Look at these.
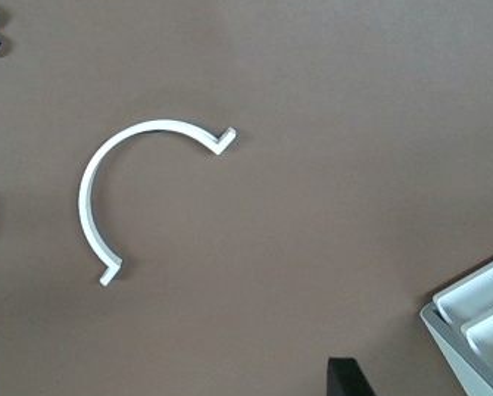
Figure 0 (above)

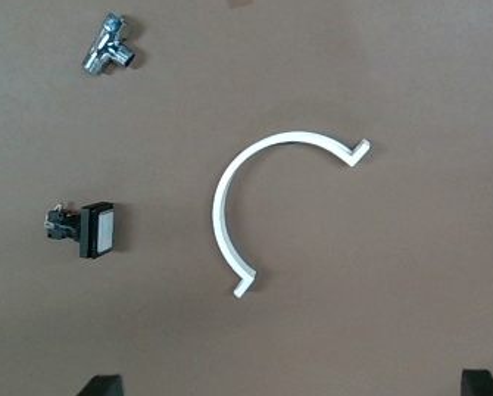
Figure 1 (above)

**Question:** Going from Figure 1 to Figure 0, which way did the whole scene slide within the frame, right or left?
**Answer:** left

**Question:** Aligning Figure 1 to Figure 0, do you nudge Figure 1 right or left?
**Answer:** left

